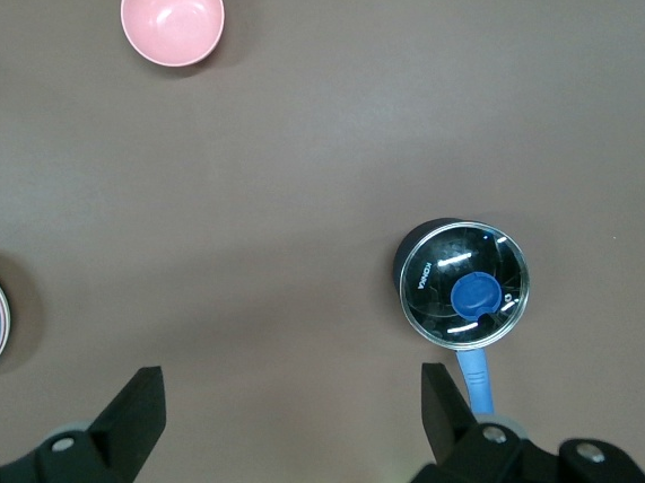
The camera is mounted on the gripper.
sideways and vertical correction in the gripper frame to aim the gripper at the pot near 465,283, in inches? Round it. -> right 7 inches, down 3 inches
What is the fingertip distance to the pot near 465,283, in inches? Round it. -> 16 inches
